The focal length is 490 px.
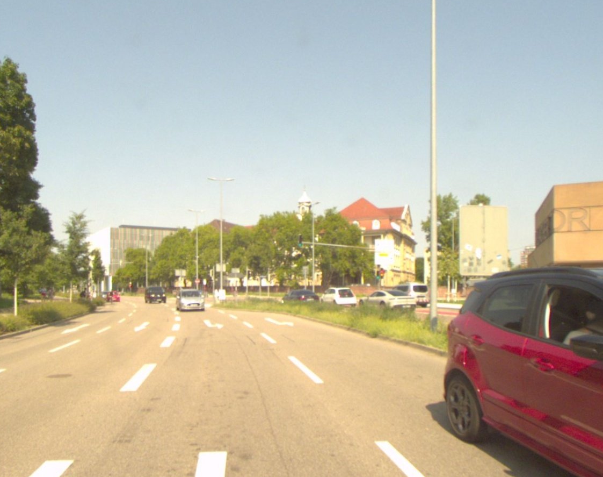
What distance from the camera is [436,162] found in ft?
47.8

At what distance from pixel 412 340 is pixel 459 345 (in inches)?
307

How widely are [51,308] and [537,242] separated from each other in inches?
1491

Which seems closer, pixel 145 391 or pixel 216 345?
pixel 145 391

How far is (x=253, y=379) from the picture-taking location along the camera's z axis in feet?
28.2

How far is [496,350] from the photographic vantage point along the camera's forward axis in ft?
14.0

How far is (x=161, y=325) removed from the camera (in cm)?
2155

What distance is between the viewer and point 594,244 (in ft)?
104

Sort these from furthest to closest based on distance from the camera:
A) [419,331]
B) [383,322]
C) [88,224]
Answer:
1. [88,224]
2. [383,322]
3. [419,331]

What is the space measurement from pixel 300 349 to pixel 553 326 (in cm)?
929

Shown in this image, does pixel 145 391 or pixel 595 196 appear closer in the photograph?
pixel 145 391

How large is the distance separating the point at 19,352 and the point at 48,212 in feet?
74.8

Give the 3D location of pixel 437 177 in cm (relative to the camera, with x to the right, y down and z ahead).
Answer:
(356, -160, 1454)

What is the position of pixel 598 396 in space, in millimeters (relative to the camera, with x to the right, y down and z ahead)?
(1727, 963, 3133)

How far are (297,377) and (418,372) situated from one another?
228cm

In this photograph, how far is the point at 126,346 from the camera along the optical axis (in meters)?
13.8

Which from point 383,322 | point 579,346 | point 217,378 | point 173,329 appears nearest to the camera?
point 579,346

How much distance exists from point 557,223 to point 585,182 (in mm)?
2727

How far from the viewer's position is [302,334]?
1673cm

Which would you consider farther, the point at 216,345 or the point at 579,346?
the point at 216,345

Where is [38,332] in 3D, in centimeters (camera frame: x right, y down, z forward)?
(-1124, 393, 1893)

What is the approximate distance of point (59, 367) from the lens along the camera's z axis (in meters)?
9.84

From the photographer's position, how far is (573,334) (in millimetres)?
4015
